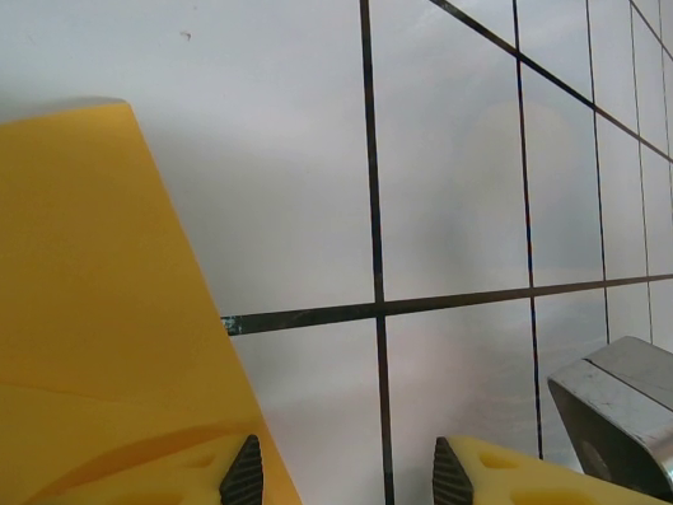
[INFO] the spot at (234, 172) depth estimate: 4.2 inches
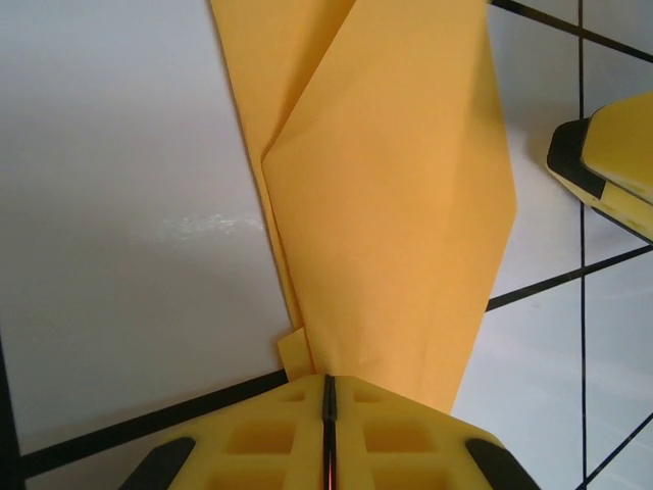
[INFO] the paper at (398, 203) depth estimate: 4.2 inches
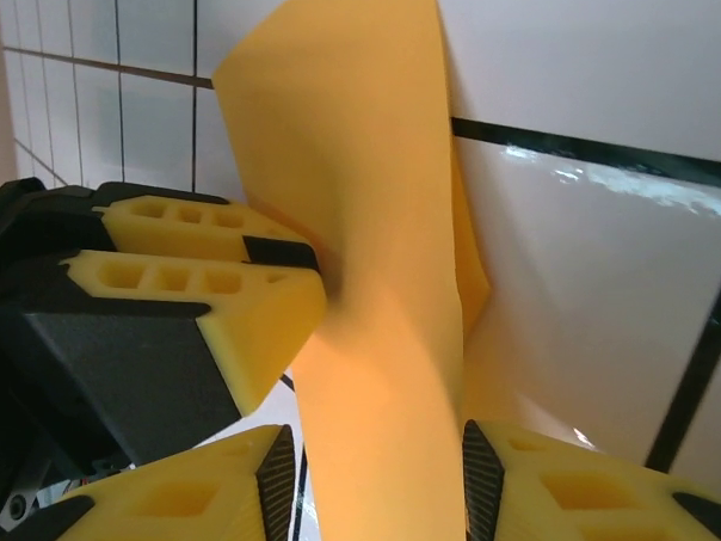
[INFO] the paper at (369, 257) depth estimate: 5.2 inches
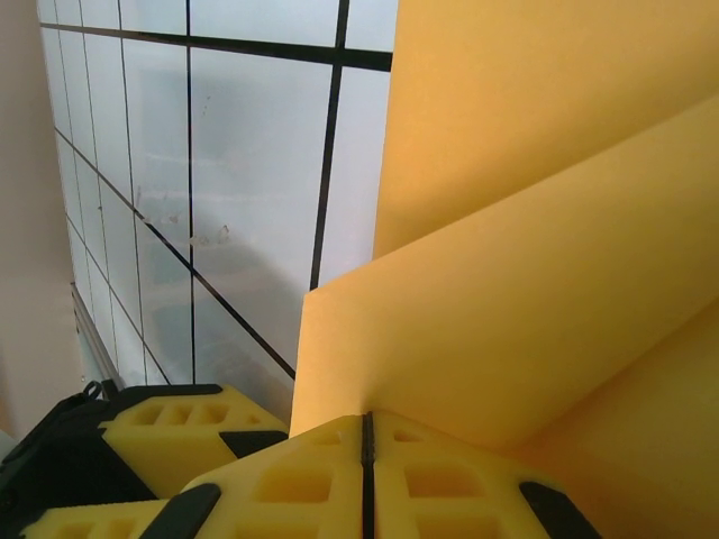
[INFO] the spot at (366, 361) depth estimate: 3.5 inches
